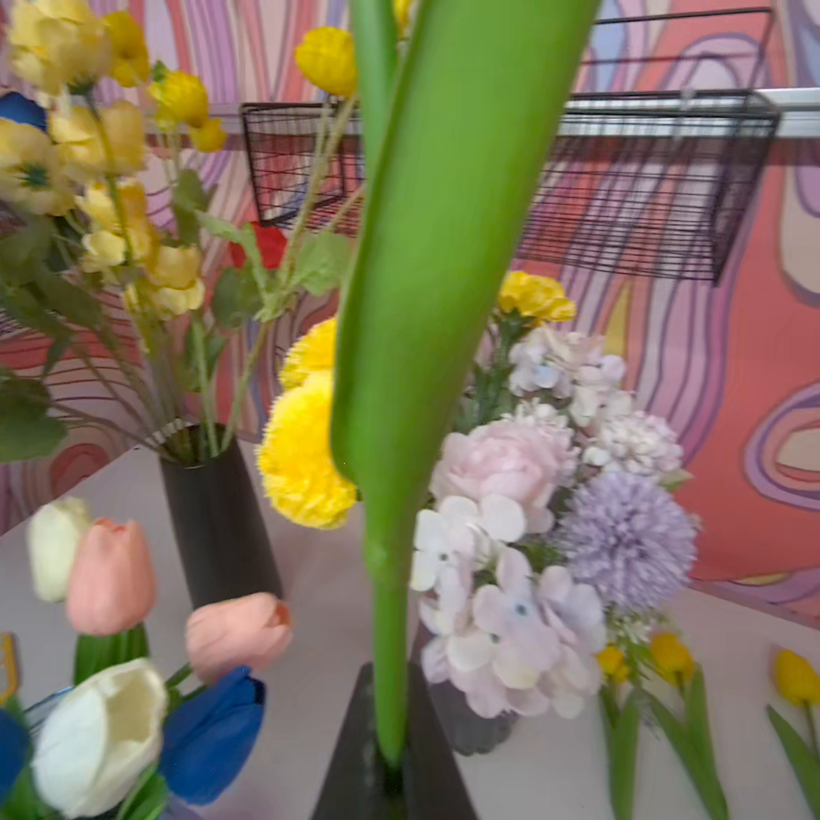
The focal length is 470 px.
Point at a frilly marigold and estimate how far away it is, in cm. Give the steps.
Pixel: (309, 493)
Opposite edges: (288, 390), (317, 528)
Apparent size = √((317 - 288)² + (528 - 390)²) = 141 px
Actual size ≈ 6.5 cm
Distance from the camera = focal length × actual size / apparent size = 470 × 6.5 / 141 = 21.7 cm
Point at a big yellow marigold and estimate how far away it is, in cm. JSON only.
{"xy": [533, 293], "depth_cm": 32.9}
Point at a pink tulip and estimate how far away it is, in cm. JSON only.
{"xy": [112, 583], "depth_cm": 19.7}
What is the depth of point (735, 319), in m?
0.457
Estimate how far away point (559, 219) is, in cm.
49.3
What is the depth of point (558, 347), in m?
0.315
